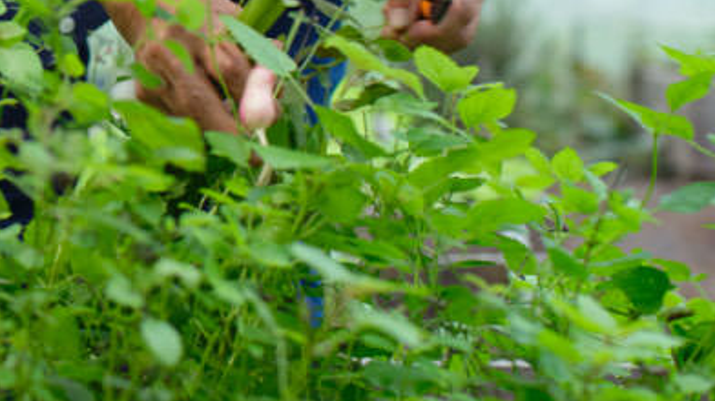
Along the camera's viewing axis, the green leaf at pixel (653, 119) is 1.25 metres out.
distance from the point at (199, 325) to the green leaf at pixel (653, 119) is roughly 0.31 metres
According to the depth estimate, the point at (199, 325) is 1.22 metres from the camera.
